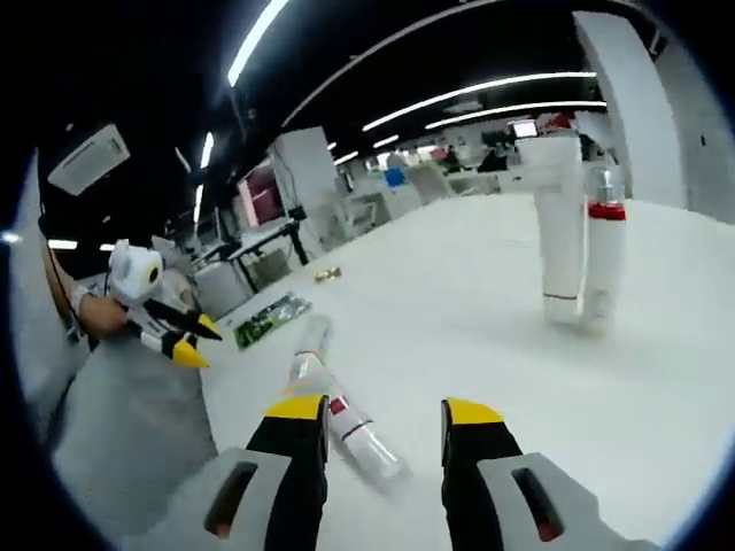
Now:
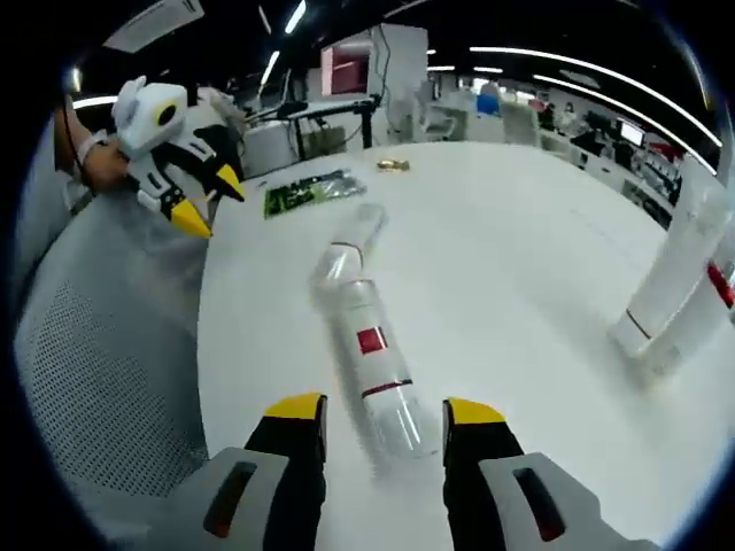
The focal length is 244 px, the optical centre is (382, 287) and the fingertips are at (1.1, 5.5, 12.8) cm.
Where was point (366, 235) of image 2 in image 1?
[319, 341]
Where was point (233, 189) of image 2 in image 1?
[212, 331]
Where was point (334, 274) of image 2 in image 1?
[302, 375]
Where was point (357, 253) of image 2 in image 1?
[316, 357]
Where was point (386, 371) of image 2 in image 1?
[352, 420]
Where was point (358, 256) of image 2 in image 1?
[318, 360]
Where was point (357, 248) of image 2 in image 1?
[314, 353]
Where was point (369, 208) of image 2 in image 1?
[316, 320]
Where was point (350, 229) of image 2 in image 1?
[306, 340]
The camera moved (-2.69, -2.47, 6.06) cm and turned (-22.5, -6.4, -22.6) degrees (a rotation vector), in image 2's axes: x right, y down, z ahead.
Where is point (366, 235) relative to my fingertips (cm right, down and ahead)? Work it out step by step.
In image 1: (319, 341)
Lens distortion: too large to triangulate
Depth by eye ≈ 21.3 cm
Right of the camera = (x − centre x) × depth ÷ focal length = (366 − 382) × 21.3 ÷ 244 = -1.4 cm
Down from the camera = (y − centre y) × depth ÷ focal length = (235 − 287) × 21.3 ÷ 244 = -4.5 cm
From the fingertips = (right, down, depth) − fingertips = (-1.4, -4.5, 21.3) − (1.1, 5.5, 12.8) = (-2.5, -10.0, 8.5) cm
Between the fingers? no
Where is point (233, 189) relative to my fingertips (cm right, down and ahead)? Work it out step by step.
In image 1: (212, 331)
Lens distortion: too large to triangulate
Depth by eye ≈ 21.0 cm
Right of the camera ≈ -15.9 cm
Down from the camera ≈ -10.5 cm
From the fingertips = (right, down, depth) − fingertips = (-15.9, -10.5, 21.0) − (1.1, 5.5, 12.8) = (-17.0, -16.0, 8.2) cm
Between the fingers? no
